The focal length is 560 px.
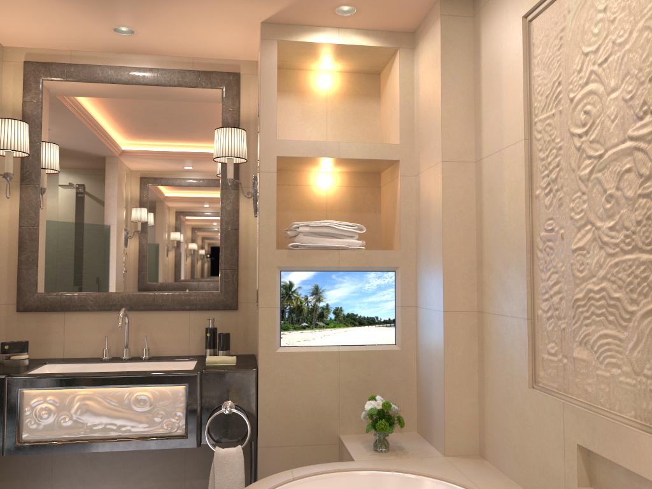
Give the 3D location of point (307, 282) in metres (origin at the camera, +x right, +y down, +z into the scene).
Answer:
(-0.09, 0.18, 2.69)

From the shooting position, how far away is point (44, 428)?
2.44 meters

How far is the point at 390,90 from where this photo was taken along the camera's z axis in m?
2.96

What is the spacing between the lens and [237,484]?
8.11ft

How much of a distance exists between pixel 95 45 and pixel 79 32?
0.16 metres

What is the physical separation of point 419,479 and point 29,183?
2382 millimetres

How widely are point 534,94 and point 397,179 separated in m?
0.92

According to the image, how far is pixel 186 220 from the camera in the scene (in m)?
3.06

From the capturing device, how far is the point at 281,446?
261cm

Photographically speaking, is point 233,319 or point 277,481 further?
point 233,319

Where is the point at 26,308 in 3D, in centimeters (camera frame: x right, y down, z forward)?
(-154, 33, 291)

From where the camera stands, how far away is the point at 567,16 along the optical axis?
1.80 metres

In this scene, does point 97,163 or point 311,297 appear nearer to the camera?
point 311,297

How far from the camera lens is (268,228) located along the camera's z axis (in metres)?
2.66

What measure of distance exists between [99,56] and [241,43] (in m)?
0.79

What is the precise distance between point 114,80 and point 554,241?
2.38 metres

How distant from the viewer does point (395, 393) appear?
271cm

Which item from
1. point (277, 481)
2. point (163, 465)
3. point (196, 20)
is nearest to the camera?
point (277, 481)

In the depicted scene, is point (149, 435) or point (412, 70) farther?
point (412, 70)

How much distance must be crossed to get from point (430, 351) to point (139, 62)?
2.17 metres

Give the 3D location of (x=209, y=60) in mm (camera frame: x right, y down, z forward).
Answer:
(-651, -1028, 3148)

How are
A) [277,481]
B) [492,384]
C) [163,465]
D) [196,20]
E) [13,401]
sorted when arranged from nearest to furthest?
[277,481]
[492,384]
[13,401]
[196,20]
[163,465]

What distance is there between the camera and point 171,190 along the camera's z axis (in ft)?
10.0
